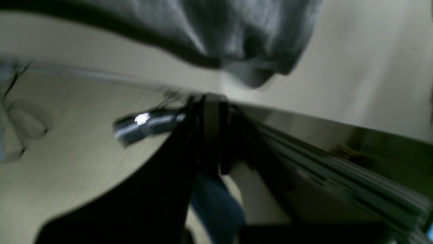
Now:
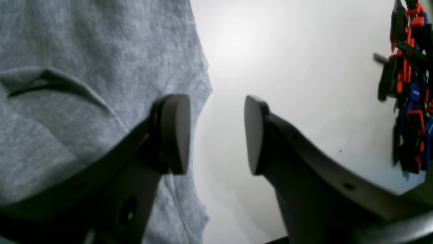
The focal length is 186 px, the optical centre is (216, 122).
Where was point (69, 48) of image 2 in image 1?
out of view
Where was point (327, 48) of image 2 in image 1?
out of view
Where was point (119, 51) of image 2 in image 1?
out of view
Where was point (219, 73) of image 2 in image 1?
out of view
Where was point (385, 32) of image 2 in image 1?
out of view
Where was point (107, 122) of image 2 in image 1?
out of view
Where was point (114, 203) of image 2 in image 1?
on the gripper
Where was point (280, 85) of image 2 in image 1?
out of view
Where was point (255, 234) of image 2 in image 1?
[323, 105]
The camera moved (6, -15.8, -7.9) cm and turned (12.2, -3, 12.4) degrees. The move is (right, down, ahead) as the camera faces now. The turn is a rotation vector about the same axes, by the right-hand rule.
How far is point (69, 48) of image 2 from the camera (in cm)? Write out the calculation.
Match in image 1: out of view, so can't triangulate
Depth ~ 14.6 cm
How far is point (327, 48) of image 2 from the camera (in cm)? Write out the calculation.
Match in image 1: out of view, so can't triangulate
Depth ~ 30.6 cm
